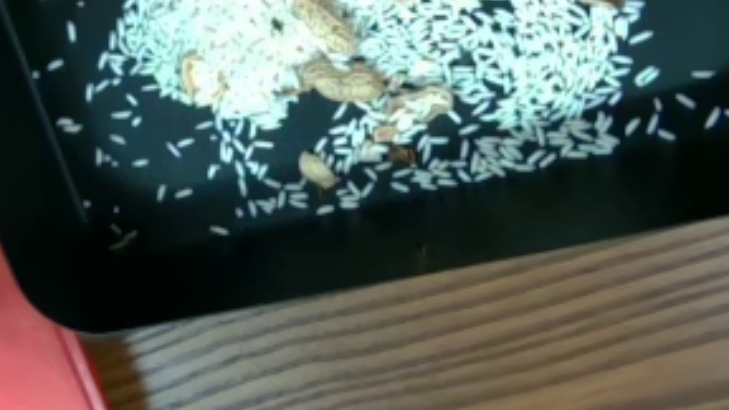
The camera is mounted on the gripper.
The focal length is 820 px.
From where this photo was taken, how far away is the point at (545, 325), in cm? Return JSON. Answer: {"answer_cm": 29.8}
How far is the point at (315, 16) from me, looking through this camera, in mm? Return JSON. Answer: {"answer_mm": 244}
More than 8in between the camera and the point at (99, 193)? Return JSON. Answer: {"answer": true}
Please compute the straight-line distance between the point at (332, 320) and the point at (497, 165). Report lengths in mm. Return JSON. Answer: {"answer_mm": 82}
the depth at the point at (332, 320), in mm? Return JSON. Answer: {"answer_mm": 300}
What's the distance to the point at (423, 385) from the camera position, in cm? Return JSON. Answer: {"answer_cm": 31.0}
